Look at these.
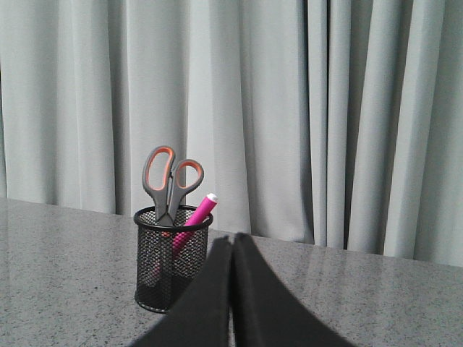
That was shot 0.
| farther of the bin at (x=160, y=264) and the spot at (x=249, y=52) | The spot at (x=249, y=52) |
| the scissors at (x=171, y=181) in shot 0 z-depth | 45.8 cm |
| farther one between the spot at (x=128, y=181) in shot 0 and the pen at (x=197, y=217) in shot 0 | The spot at (x=128, y=181) in shot 0 |
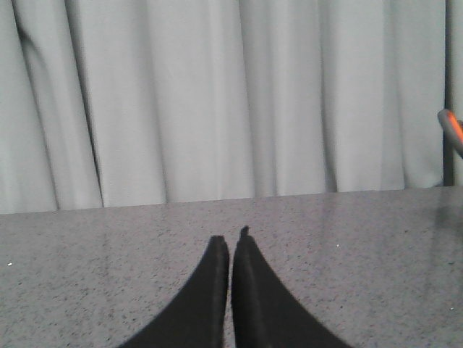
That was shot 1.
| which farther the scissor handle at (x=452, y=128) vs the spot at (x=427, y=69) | The spot at (x=427, y=69) |
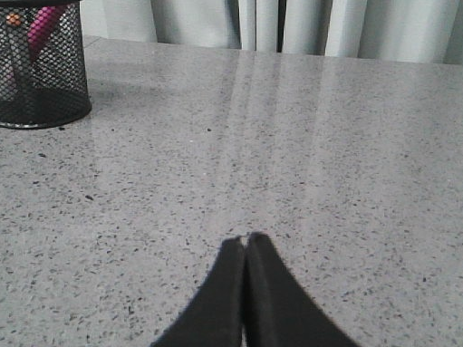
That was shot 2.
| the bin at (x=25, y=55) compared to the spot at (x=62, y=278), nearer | The spot at (x=62, y=278) |
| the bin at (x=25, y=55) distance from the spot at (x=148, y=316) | 22.7 cm |
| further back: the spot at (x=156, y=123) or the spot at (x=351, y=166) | The spot at (x=156, y=123) |
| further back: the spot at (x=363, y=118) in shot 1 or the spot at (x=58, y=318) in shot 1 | The spot at (x=363, y=118) in shot 1 |
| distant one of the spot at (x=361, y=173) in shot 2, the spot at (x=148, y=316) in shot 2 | The spot at (x=361, y=173) in shot 2 |
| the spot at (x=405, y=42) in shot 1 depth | 65.0 cm |
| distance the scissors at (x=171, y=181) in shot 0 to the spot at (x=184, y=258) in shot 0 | 11.0 cm |
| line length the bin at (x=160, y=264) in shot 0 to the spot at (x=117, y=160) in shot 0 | 40.6 cm |
